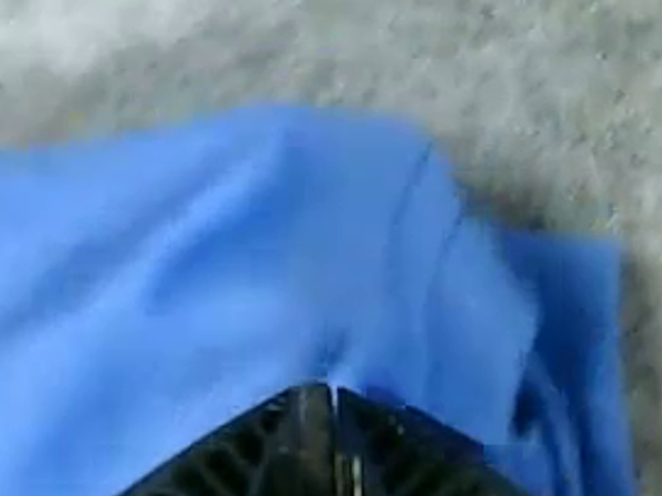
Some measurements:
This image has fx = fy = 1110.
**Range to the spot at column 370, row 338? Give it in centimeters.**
About 14.0 cm.

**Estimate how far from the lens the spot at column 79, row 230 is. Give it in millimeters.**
It's roughly 142 mm from the lens.

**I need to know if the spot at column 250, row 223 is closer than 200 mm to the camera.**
Yes.

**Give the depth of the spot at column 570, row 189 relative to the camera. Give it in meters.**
It's about 0.155 m away.

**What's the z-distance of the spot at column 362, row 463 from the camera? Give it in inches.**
The depth is 4.6 in.

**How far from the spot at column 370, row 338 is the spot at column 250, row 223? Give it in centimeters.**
2.1 cm or so.

